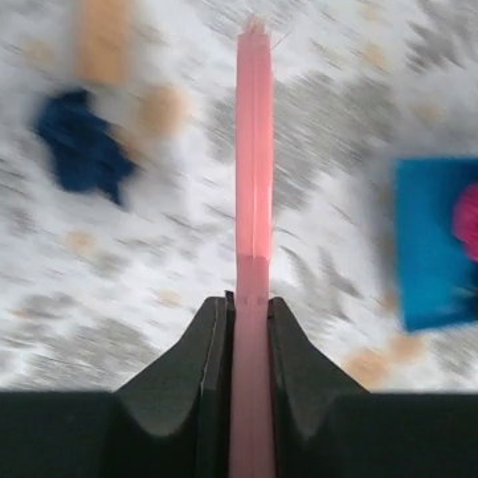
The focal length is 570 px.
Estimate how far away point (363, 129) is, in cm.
37.8
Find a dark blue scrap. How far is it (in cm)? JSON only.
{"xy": [93, 164], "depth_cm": 31.4}
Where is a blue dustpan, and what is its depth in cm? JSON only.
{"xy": [436, 270], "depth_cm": 39.4}
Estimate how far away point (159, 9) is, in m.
0.32
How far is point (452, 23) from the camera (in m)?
0.38
